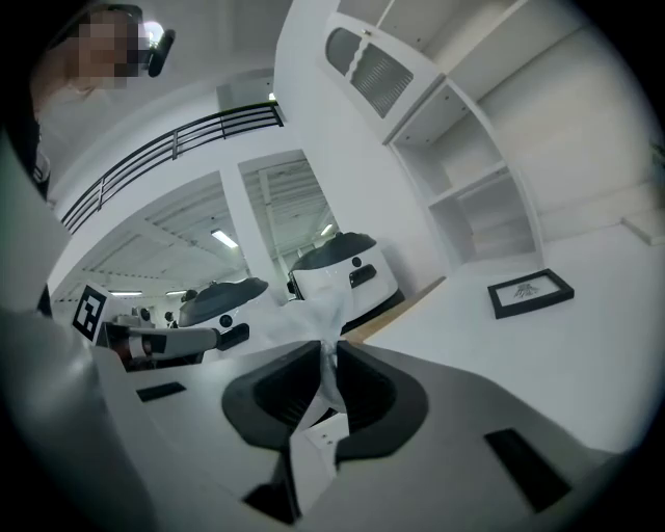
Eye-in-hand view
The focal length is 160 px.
Depth estimate for pixel (219, 320), please. Answer in inches. Roughly is fine. Number only.
Answer:
22
Guess how far pixel (274, 148) is from the lens. Answer in inches. Roughly is fine. Number only.
Answer:
62
How much distance separates the camera from pixel (285, 133)? Answer in inches. Roughly is fine. Number only.
Answer:
65
